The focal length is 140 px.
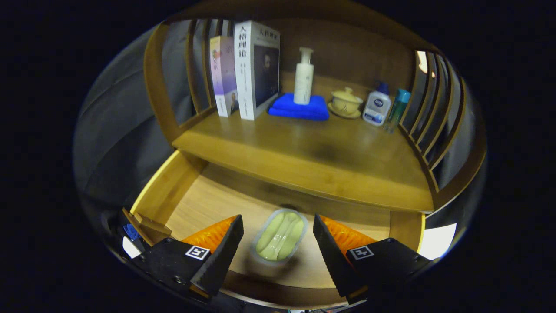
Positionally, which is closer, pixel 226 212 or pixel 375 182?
pixel 375 182

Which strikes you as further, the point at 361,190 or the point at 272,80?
the point at 272,80

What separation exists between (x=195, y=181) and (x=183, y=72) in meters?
0.682

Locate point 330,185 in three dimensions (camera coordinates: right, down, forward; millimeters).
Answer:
(63, 34, 172)

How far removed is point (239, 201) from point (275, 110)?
0.240m

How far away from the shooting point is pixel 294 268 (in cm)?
18.4

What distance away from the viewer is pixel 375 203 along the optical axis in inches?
5.88

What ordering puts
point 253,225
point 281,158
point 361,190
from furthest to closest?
point 253,225, point 281,158, point 361,190

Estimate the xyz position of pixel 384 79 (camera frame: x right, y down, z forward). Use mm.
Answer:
(299, -277, 258)

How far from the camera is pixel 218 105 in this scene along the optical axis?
0.284 m

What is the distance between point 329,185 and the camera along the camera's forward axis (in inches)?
6.76

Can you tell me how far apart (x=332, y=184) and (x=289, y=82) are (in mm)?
379

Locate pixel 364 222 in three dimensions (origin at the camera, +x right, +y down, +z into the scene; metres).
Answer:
(0.178, 0.149, 0.241)

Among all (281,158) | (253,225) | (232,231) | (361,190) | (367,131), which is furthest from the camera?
(367,131)

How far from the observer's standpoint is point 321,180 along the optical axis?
0.178 m

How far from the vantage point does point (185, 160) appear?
0.265 meters

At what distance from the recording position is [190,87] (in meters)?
0.222

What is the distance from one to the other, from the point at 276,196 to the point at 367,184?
7.35 inches

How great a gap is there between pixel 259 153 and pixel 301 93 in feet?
0.719

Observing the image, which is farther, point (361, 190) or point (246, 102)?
point (246, 102)

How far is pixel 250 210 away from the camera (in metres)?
0.270

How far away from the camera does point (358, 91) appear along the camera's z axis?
327mm

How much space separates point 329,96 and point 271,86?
18.5cm
